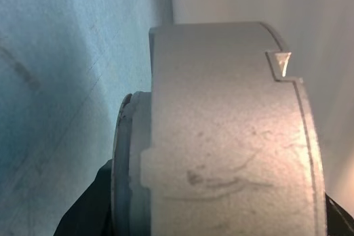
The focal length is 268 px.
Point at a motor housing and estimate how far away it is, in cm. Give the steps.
Location: (226, 177)
Edges: (112, 165), (320, 158)
Size in the image = √((320 − 112)² + (165 − 158)²) = 208 px
Physical size ≈ 4.9 cm
Distance from the camera = focal length × physical size / size in the image = 268 × 4.9 / 208 = 6.3 cm
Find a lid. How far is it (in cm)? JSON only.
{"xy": [125, 196], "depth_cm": 6.5}
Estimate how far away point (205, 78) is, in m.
0.064
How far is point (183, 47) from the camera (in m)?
0.069
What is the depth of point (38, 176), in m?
0.105
